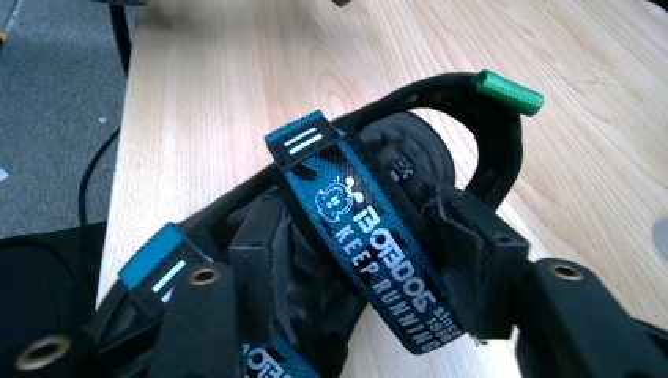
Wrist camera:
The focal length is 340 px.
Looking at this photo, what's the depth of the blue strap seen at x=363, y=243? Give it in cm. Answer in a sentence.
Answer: The blue strap seen at x=363, y=243 appears at a camera distance of 8.9 centimetres.
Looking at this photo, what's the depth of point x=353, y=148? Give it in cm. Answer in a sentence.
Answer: Point x=353, y=148 appears at a camera distance of 9.0 centimetres.
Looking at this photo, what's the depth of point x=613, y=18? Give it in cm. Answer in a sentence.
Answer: Point x=613, y=18 appears at a camera distance of 38.9 centimetres.
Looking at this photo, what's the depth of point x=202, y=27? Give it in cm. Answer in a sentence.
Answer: Point x=202, y=27 appears at a camera distance of 25.3 centimetres.
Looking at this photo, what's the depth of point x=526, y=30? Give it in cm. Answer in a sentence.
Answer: Point x=526, y=30 appears at a camera distance of 33.6 centimetres.
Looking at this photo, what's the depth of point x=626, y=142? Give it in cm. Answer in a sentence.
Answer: Point x=626, y=142 appears at a camera distance of 26.3 centimetres.
